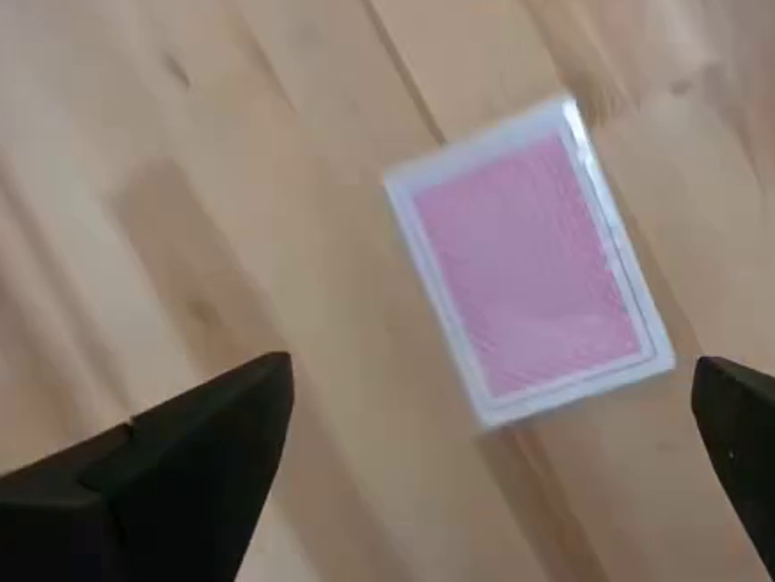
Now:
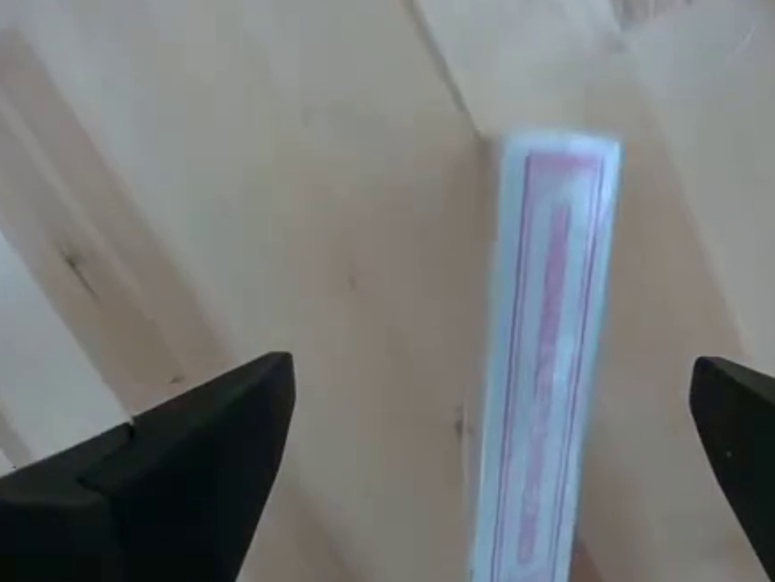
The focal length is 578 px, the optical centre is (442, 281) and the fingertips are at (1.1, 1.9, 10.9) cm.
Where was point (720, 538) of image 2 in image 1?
[721, 553]
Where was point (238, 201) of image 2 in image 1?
[314, 263]
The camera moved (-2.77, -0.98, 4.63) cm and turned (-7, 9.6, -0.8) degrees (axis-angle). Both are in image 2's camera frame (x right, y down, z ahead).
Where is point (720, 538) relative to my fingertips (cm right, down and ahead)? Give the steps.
In image 1: (721, 553)
Lens distortion: small
Corrected for the turn = (721, 553) rotated by (7, -9.6, 0.8) degrees = (597, 460)
Disparity in x = 597 - 720 = -123 px
Pixels from centre = 597 - 442 = 155 px
Depth = (focal length · move right - pixels from centre · move ahead) / disparity = (578 · (-2.77) - 155 · 4.63) / (-123) = (-1601.06 - 717.65) / (-123) = -2318.71 / (-123) = 18.9 cm
Right of the camera = (x - centre x) · depth / focal length = (720 - 442) · 18.9 / 578 = 9.1 cm
Down from the camera = (y - centre y) · depth / focal length = (538 - 281) · 18.9 / 578 = 8.4 cm
Offset = (right, down, depth) - fingertips = (9.1, 8.4, 18.9) - (1.1, 1.9, 10.9) = (8.0, 6.5, 8.0) cm
Would the fingertips close on that exact spot? no
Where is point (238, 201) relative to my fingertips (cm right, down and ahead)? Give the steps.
In image 1: (314, 263)
Lens distortion: small
Corrected for the turn = (314, 263) rotated by (7, -9.6, 0.8) degrees = (206, 186)
Disparity in x = 206 - 238 = -32 px
Pixels from centre = 206 - 442 = -236 px
Depth = (focal length · move right - pixels from centre · move ahead) / disparity = (578 · (-2.77) - (-236) · 4.63) / (-32) = (-1601.06 - (-1092.68)) / (-32) = -508.38 / (-32) = 15.9 cm
Right of the camera = (x - centre x) · depth / focal length = (238 - 442) · 15.9 / 578 = -5.6 cm
Down from the camera = (y - centre y) · depth / focal length = (201 - 281) · 15.9 / 578 = -2.2 cm
Offset = (right, down, depth) - fingertips = (-5.6, -2.2, 15.9) - (1.1, 1.9, 10.9) = (-6.7, -4.1, 5.0) cm
Would the fingertips close on that exact spot? no
